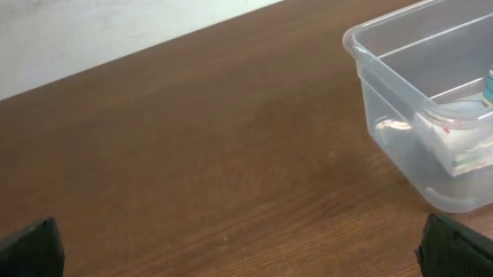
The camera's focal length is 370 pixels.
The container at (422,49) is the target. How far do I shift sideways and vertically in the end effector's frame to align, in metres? It's 0.152 metres right and 0.025 metres down in the gripper's frame.
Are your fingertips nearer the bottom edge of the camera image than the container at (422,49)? Yes.
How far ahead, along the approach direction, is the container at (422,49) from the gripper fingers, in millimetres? 233 millimetres ahead.
